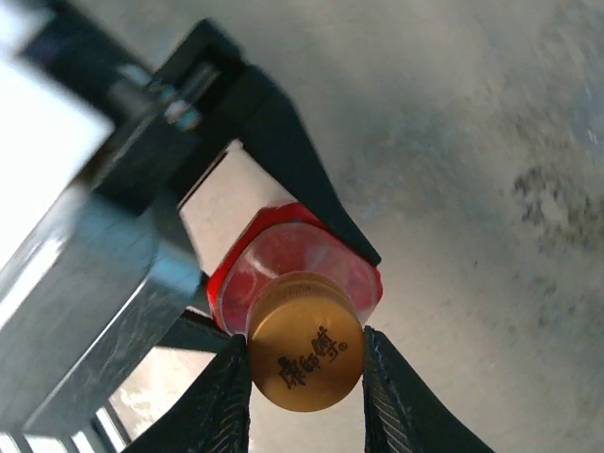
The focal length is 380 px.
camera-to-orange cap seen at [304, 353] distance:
9 cm
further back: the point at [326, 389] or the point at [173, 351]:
the point at [173, 351]
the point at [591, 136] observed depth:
33 cm
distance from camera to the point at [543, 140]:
33 cm
